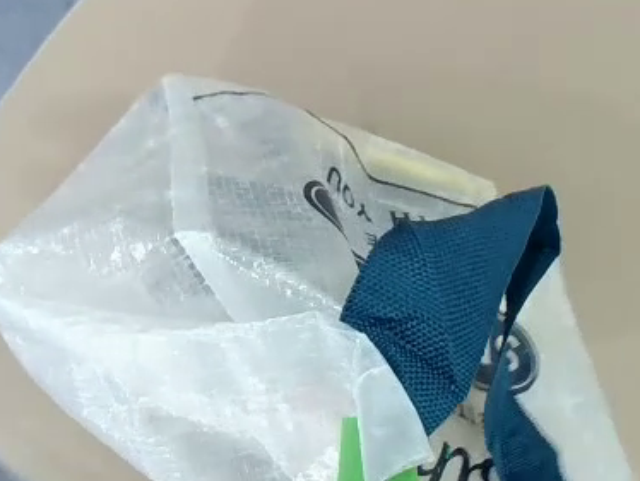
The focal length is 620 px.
Q1. How do the point at column 50, row 137 and the point at column 72, row 459 compare, which is closer to the camera?
A1. The point at column 50, row 137.

Q2. What's the distance to the point at column 488, row 184 from the camera position?
A2. 38.1 cm.

Q3. How far away does the point at column 151, row 5 sit from the point where this was shot?
A3. 34.8 cm.

Q4. depth from camera for the point at column 635, row 363
A4. 43.2 cm.

Q5. How long would a straight line from the point at column 488, row 184 to the point at column 40, row 478 be?
A5. 40.1 cm.

Q6. From the camera, how far is the point at column 40, row 478?
A6. 43.3 cm.

Q7. What distance separates the point at column 125, row 2 from the camera?
A7. 34.7 cm.

Q8. distance the point at column 72, row 459 and the point at column 125, row 2
A8. 32.3 cm.

